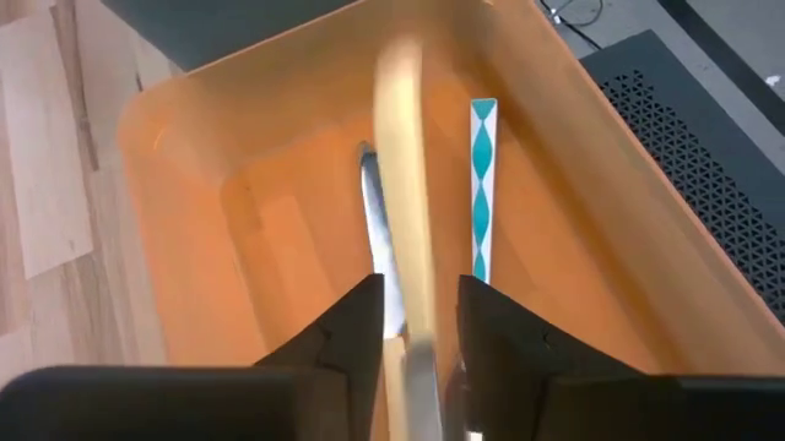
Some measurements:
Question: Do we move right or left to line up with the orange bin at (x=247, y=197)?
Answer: Left.

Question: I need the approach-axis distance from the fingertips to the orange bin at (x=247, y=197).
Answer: ~12.1 centimetres.

